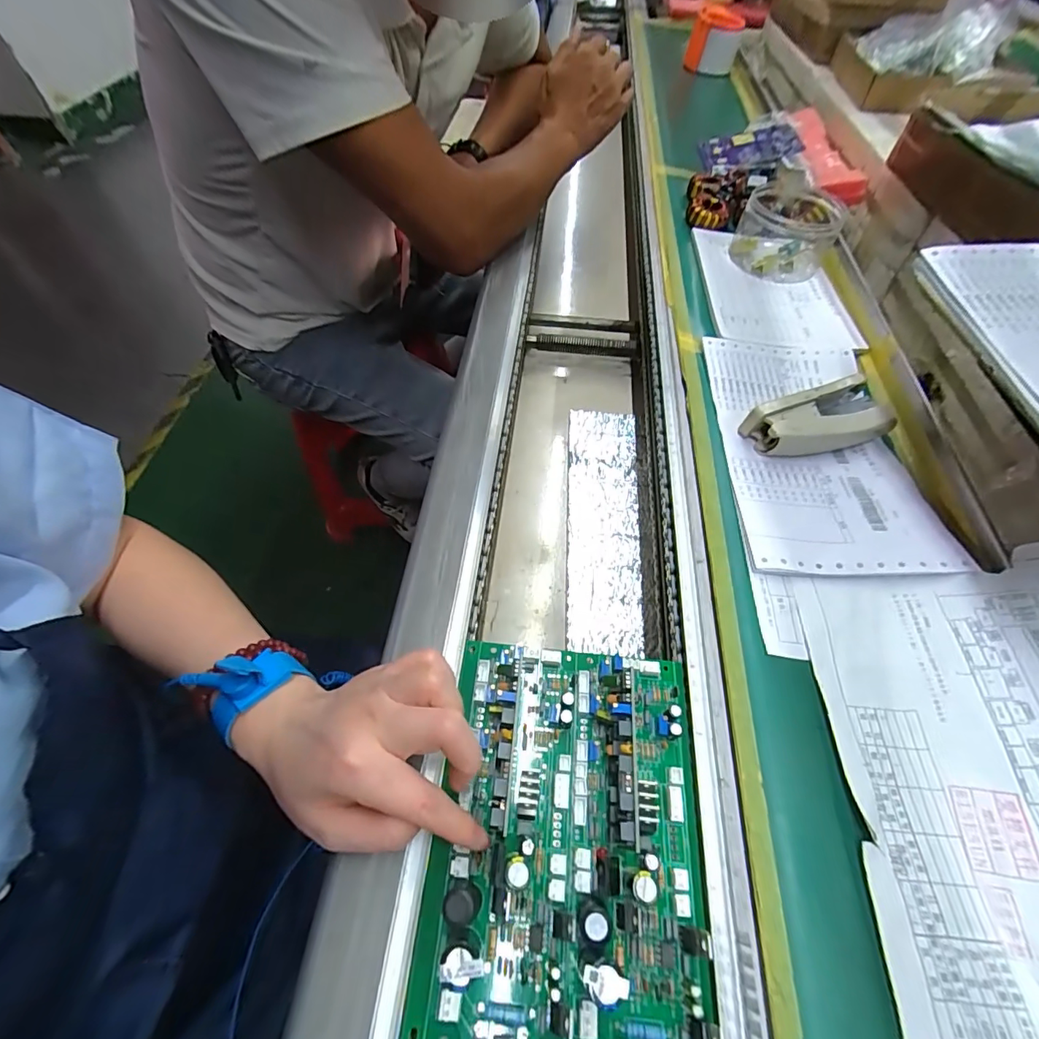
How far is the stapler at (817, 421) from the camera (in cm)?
37.3
